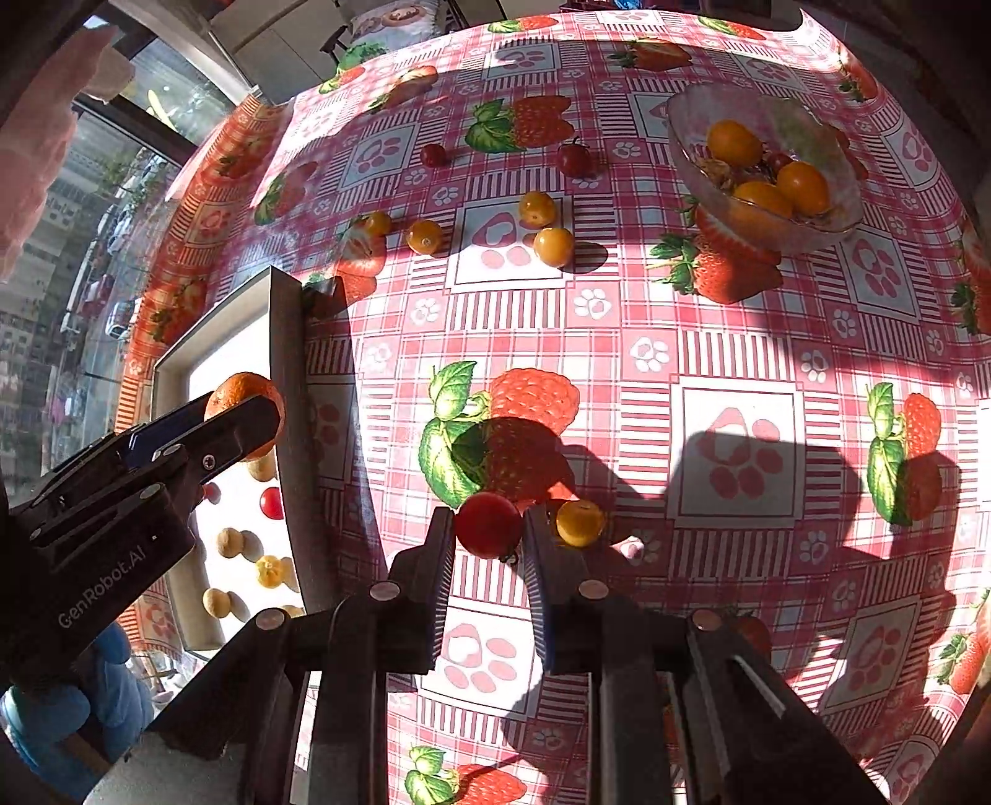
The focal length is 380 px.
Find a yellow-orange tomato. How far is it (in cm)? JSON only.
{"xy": [731, 143], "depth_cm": 14.6}
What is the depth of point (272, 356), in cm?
21.5
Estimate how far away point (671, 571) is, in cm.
15.8
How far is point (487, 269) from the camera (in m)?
0.21
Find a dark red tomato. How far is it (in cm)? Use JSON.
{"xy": [487, 521], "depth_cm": 11.8}
